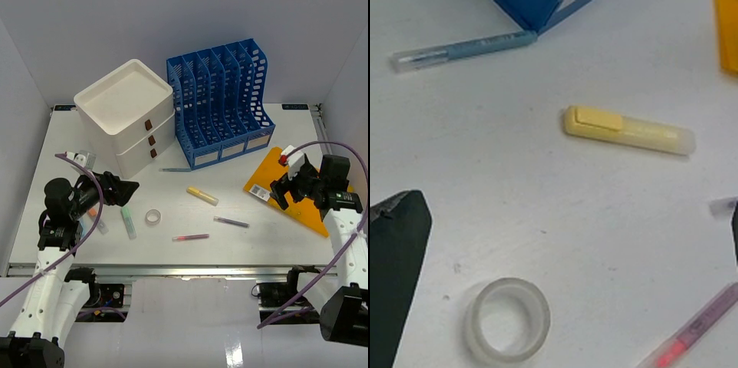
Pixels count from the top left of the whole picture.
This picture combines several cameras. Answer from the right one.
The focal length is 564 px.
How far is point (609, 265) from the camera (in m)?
0.405
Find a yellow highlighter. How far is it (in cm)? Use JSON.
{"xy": [631, 131], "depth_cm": 45.5}
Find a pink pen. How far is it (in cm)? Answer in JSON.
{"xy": [691, 333], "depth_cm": 40.4}
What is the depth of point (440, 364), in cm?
32.5
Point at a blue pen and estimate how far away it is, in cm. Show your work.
Pixel: (463, 52)
Edges: (391, 63), (536, 38)
Apparent size = sqrt((536 - 391)**2 + (63 - 38)**2) = 147 px
Real size ~ 11.8 cm
Depth = focal length * real size / apparent size = 564 * 11.8 / 147 = 45.3 cm
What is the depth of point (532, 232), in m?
0.390
